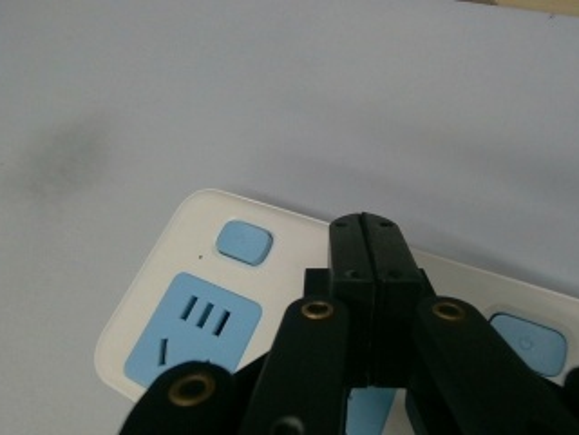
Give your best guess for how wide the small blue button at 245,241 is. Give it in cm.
about 1.2cm
